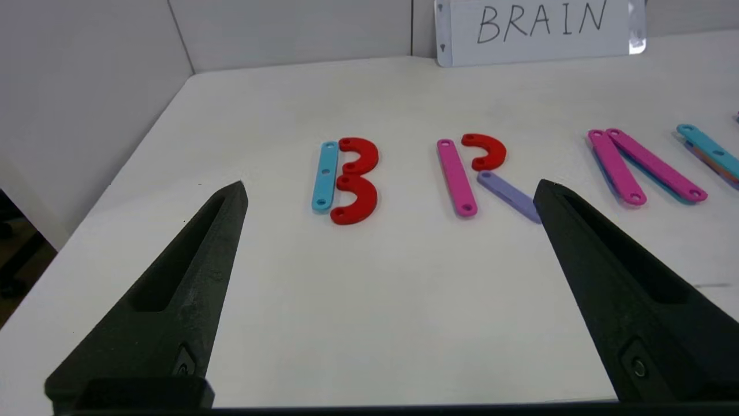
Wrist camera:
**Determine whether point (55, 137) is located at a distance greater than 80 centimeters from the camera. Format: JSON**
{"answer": false}

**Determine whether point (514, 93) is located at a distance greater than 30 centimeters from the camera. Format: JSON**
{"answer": true}

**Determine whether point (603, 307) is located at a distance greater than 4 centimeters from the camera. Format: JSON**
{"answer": true}

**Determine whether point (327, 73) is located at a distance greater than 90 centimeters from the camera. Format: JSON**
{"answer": false}

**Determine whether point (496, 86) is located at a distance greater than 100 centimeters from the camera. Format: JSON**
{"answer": false}

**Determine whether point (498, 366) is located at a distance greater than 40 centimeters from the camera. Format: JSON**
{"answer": false}

